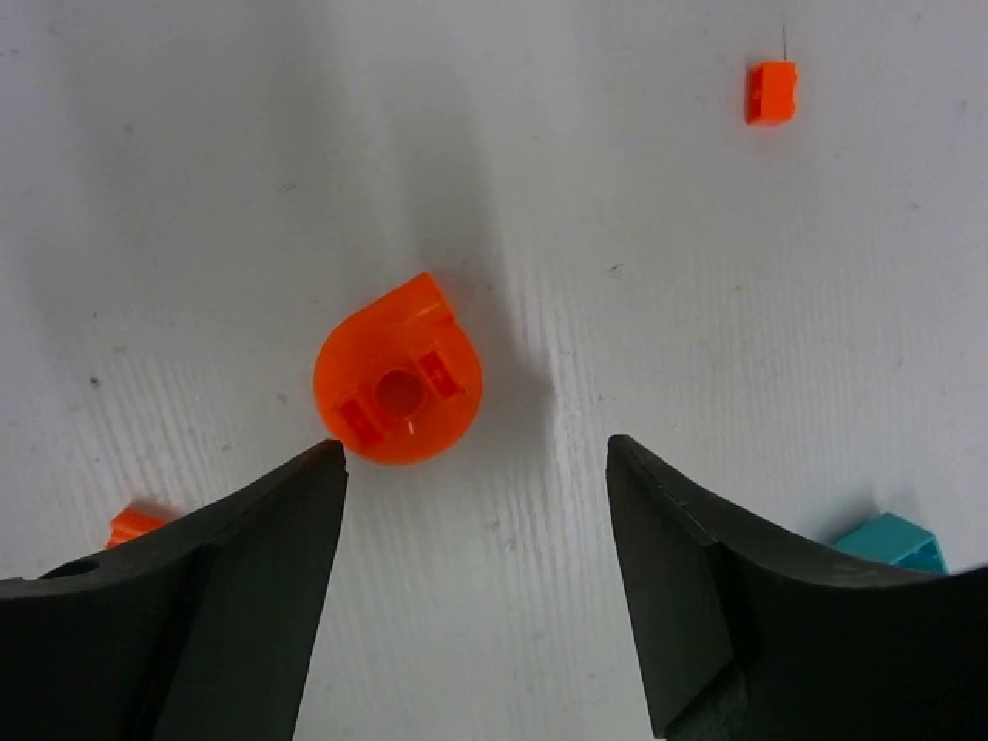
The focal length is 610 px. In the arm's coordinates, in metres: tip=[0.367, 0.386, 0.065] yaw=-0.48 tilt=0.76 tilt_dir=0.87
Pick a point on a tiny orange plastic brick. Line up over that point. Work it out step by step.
Tiny orange plastic brick: at (769, 77)
Going straight down, the gripper lands at: (461, 431)
Offset right in the picture ≈ 0.090 m
Offset up in the picture ≈ 0.099 m
Picture right, in the arm's axes = (cos(yaw), sin(yaw)) = (cos(-0.48), sin(-0.48)) = (0.887, -0.462)
Picture up, in the arm's axes = (-sin(yaw), cos(yaw)) = (0.462, 0.887)
Move = offset right * picture right + offset up * picture up = 0.090 * (0.887, -0.462) + 0.099 * (0.462, 0.887) = (0.126, 0.046) m
New position = tip + move = (0.367, 0.386) + (0.126, 0.046) = (0.493, 0.432) m
Distance to move = sqrt(0.126^2 + 0.046^2) = 0.134 m
Lined up already (within 0.02 m)? 0.134 >= 0.02, so no
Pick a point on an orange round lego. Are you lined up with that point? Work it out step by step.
Orange round lego: at (395, 385)
Going straight down, the gripper lands at: (461, 431)
Offset right in the picture ≈ -0.018 m
Offset up in the picture ≈ 0.014 m
Picture right, in the arm's axes = (cos(yaw), sin(yaw)) = (cos(-0.48), sin(-0.48)) = (0.887, -0.462)
Picture up, in the arm's axes = (-sin(yaw), cos(yaw)) = (0.462, 0.887)
Move = offset right * picture right + offset up * picture up = -0.018 * (0.887, -0.462) + 0.014 * (0.462, 0.887) = (-0.009, 0.021) m
New position = tip + move = (0.367, 0.386) + (-0.009, 0.021) = (0.358, 0.407) m
Distance to move = sqrt((-0.009)^2 + 0.021^2) = 0.023 m
Lined up (within 0.02 m)? 0.023 >= 0.02, so no
